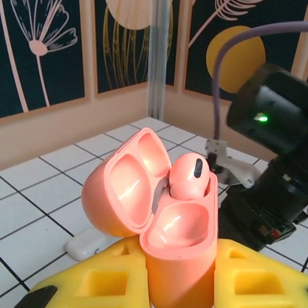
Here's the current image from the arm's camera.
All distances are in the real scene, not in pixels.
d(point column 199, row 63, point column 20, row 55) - 48.1 centimeters
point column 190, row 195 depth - 10.2 centimeters
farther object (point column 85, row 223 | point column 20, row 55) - Point column 20, row 55
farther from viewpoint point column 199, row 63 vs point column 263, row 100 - Point column 199, row 63
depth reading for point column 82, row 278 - 6.8 centimeters
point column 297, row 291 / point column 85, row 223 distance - 49.4 centimeters
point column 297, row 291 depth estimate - 6.1 centimeters
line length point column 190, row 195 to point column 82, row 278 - 4.7 centimeters
